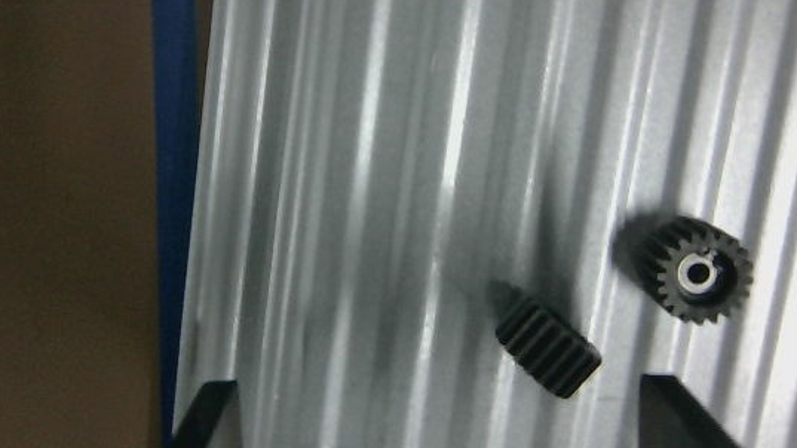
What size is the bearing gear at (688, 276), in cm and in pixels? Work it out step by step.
Real span ~ 2.1 cm
Endpoints: (660, 304), (730, 235)
Span in the image = sqrt((730 - 660)**2 + (304 - 235)**2) = 98 px
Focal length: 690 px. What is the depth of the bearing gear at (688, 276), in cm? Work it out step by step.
Distance = focal length * real span / span in the image = 690 * 2.1 / 98 = 14.8 cm
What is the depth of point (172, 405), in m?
0.17
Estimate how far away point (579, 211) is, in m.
0.16
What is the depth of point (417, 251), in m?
0.16
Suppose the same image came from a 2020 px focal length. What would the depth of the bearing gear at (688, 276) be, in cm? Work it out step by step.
Distance = focal length * real span / span in the image = 2020 * 2.1 / 98 = 43.3 cm
